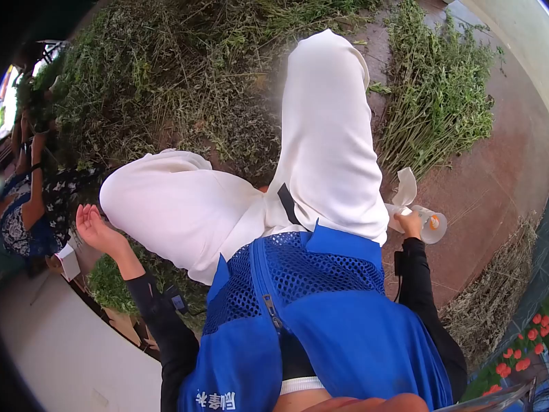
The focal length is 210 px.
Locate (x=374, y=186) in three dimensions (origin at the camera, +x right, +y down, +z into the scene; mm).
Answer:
(165, -32, 319)

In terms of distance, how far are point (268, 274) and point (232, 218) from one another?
0.223 metres

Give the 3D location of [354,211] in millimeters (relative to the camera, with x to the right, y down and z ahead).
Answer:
(125, 9, 313)

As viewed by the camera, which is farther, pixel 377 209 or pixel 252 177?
pixel 252 177

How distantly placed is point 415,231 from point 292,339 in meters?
0.470

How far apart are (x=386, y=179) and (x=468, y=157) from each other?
0.443 meters

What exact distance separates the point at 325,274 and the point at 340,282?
0.078ft

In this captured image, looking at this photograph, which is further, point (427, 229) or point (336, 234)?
point (427, 229)

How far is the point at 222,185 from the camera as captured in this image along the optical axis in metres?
0.508

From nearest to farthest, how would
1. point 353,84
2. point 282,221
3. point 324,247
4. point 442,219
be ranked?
point 353,84
point 324,247
point 282,221
point 442,219

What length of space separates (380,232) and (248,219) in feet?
0.887

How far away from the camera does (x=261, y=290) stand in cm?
23.1

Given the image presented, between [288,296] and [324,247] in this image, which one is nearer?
[288,296]

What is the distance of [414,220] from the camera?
509 millimetres

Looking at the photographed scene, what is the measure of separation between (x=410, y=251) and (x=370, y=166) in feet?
0.969

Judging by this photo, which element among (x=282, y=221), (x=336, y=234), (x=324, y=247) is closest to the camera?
(x=324, y=247)

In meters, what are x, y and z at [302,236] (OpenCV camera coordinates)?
(0.042, 0.044, 0.307)

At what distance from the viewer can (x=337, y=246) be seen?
0.303 meters

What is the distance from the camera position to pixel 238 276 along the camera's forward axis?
27.5cm

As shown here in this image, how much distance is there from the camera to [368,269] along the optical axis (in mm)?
279

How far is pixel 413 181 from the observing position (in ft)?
1.880

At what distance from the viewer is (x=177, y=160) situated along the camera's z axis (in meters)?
0.519

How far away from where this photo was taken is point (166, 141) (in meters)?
0.799
